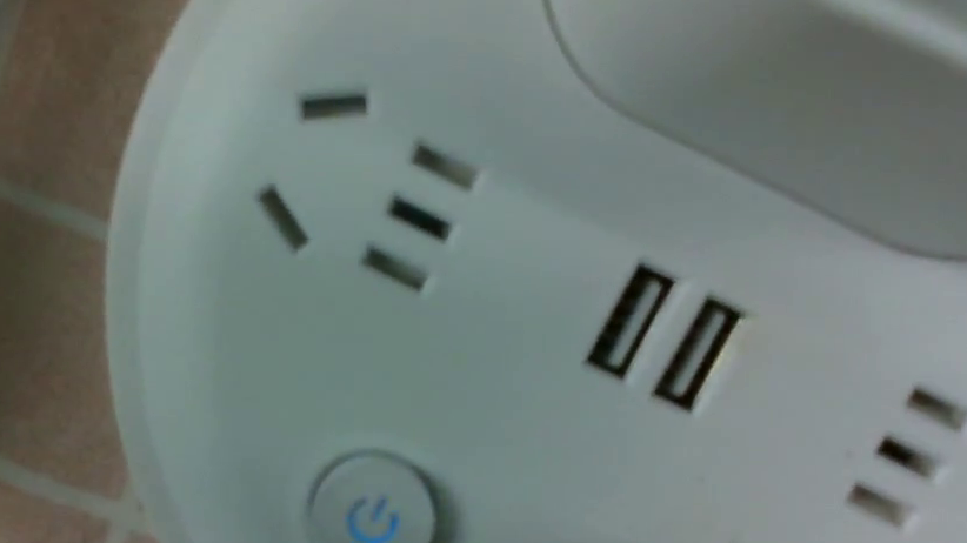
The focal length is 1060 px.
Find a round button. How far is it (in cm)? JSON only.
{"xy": [371, 514], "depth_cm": 12.6}
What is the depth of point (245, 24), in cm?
11.9
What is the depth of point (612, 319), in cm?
12.2
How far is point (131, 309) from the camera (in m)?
0.127
